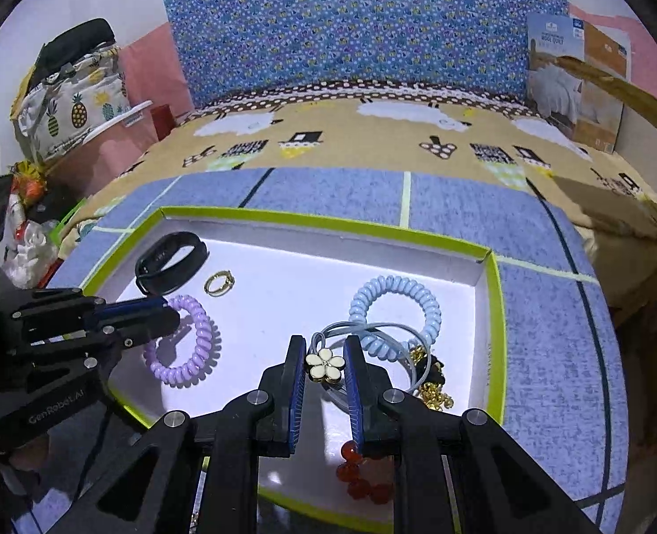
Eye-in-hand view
How far away from the viewer does the point at column 160, row 105 sit? Give it in centimetres. No need to be exact. -> 106
Which has the larger depth value, the point at column 429, row 144 or the point at column 397, row 90? -> point at column 397, row 90
Is the point at column 152, row 291 out past 40 cm from the camera? Reply YES or NO. -> NO
depth of the point at column 159, row 166
Give it in centimetres. No need to be exact. -> 60
Could you estimate how far the point at column 396, row 360 is from the camera? Give it in centimetres. No need to be exact. -> 13
how far is the point at column 152, row 291 from the point at column 397, row 90 in real life
Give it in centimetres. No need to be exact. -> 112
Say the depth of the point at column 346, row 284. Give it in centimetres. No need to be exact. -> 17
